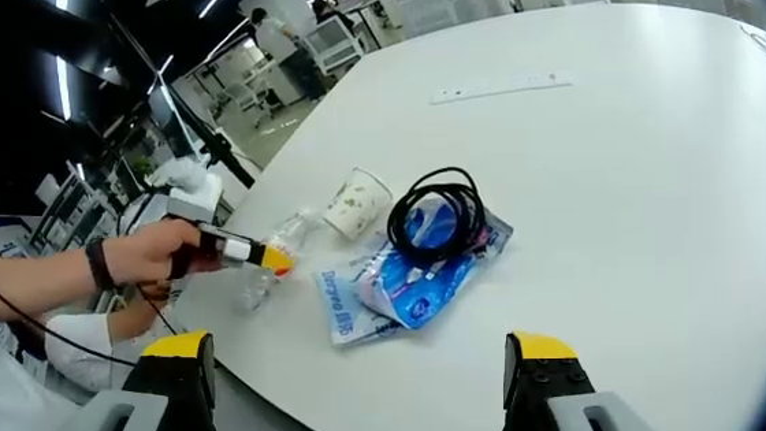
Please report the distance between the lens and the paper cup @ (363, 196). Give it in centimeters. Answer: The camera is 36.3cm from the paper cup @ (363, 196).
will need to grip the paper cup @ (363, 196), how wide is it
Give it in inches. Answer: 2.3in
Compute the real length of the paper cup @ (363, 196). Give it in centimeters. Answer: Looks like 8.3cm.
